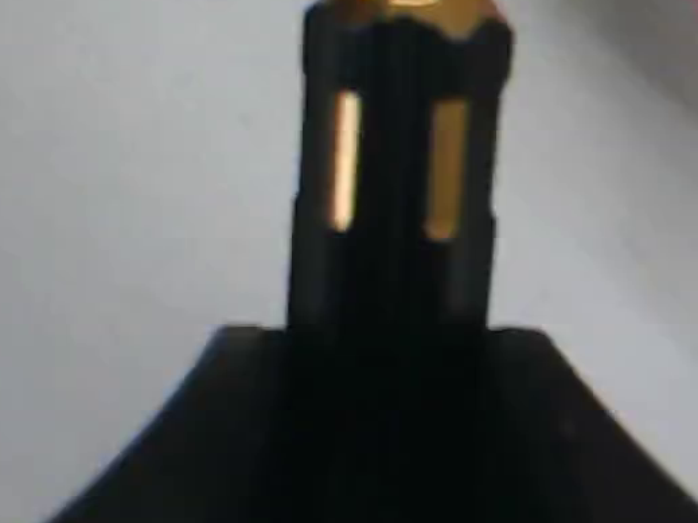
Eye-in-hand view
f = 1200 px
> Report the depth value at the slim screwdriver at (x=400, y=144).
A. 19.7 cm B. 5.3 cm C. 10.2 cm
C
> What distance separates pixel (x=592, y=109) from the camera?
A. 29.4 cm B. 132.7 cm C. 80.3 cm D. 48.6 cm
A
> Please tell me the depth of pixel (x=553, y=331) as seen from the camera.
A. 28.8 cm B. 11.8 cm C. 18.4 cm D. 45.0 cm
A
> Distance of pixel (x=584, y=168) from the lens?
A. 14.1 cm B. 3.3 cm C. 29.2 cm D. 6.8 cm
C
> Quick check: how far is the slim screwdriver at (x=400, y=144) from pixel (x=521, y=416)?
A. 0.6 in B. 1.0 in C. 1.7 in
B
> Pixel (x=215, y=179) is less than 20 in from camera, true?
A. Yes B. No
A
